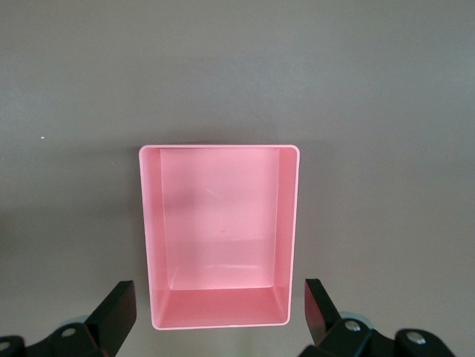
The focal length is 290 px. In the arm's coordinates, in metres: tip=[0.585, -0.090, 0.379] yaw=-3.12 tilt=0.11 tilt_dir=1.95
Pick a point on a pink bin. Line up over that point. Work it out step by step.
Pink bin: pixel (220, 202)
Spot straight below the gripper: (223, 166)
Offset right in the picture ≈ -0.008 m
Offset up in the picture ≈ -0.070 m
Picture right, in the arm's axes = (cos(yaw), sin(yaw)) = (cos(-3.12), sin(-3.12)) = (-1.000, -0.022)
Picture up, in the arm's axes = (-sin(yaw), cos(yaw)) = (0.022, -1.000)
Move = offset right × picture right + offset up × picture up = -0.008 × (-1.000, -0.022) + (-0.070) × (0.022, -1.000) = (0.006, 0.070) m
Target = tip + move = (0.585, -0.090) + (0.006, 0.070) = (0.591, -0.020) m
Length of the move = √(0.006² + 0.070²) = 0.070 m
Lined up before moving (within 0.02 m)? 0.070 ≥ 0.02, so no
